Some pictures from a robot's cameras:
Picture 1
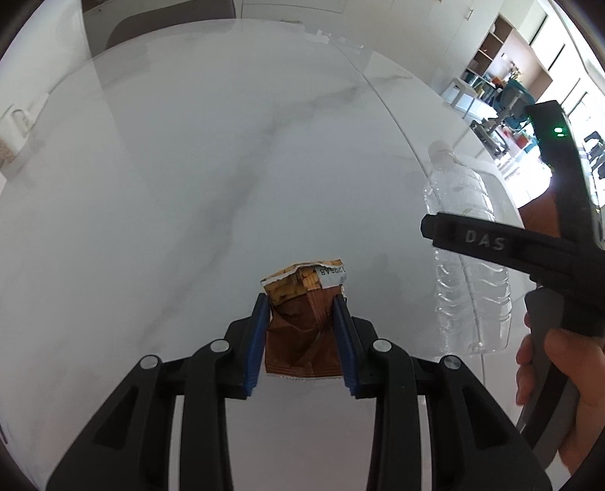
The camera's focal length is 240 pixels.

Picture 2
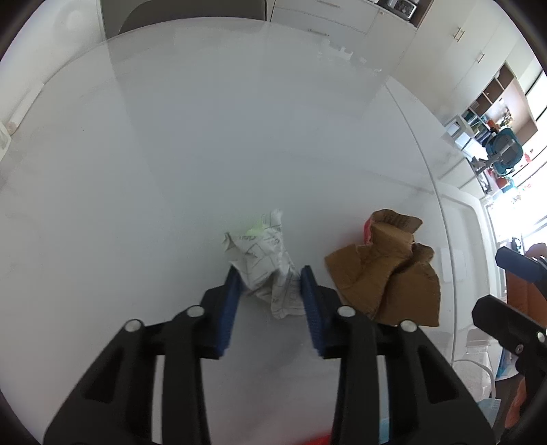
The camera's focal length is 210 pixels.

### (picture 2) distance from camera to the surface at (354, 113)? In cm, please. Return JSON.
{"answer_cm": 21.7}

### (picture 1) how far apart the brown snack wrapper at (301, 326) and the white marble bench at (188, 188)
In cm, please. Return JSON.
{"answer_cm": 15.3}

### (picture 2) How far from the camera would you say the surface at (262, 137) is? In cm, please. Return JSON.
{"answer_cm": 17.3}

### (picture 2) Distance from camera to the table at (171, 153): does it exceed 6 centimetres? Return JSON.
{"answer": true}

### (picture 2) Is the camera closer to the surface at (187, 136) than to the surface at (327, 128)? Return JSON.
{"answer": true}

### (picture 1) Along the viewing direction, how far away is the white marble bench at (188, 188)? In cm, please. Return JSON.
{"answer_cm": 18.5}

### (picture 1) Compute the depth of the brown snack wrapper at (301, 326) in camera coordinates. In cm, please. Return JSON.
{"answer_cm": 11.0}

